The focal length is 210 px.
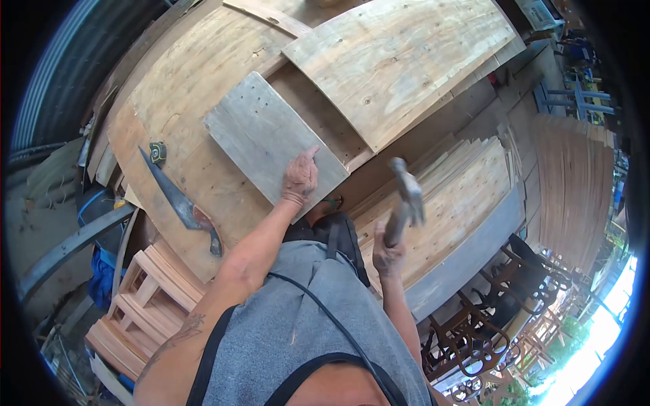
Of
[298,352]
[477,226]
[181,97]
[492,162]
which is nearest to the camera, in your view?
[298,352]

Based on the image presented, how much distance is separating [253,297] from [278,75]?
22.76 inches

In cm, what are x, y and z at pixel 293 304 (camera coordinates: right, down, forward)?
(-4.5, 14.6, 27.9)

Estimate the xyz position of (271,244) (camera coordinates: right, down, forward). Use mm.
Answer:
(-104, 77, 396)

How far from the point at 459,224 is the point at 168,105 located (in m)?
1.519

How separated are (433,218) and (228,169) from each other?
1.028m

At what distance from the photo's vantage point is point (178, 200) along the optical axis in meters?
0.567

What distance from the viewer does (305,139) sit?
511 mm

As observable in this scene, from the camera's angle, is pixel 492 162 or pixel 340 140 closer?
pixel 340 140

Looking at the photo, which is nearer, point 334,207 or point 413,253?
point 413,253

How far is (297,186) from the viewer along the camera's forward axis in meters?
0.478

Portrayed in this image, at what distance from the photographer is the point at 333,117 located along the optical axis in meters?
0.576

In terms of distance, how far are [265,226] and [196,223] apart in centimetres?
34.9

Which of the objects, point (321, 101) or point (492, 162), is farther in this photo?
point (492, 162)

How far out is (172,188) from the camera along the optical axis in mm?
559

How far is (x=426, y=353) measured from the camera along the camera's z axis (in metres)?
1.804

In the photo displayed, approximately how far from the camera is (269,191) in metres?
0.527

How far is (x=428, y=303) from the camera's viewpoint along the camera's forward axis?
3.888 ft

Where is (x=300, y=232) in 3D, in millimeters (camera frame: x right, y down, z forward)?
(-71, 83, 630)

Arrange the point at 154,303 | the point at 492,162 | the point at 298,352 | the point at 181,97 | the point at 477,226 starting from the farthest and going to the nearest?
the point at 477,226 > the point at 492,162 > the point at 154,303 > the point at 181,97 > the point at 298,352

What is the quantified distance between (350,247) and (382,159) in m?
0.910

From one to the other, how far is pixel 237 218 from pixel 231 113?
31.4 centimetres

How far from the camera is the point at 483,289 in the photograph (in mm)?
1773
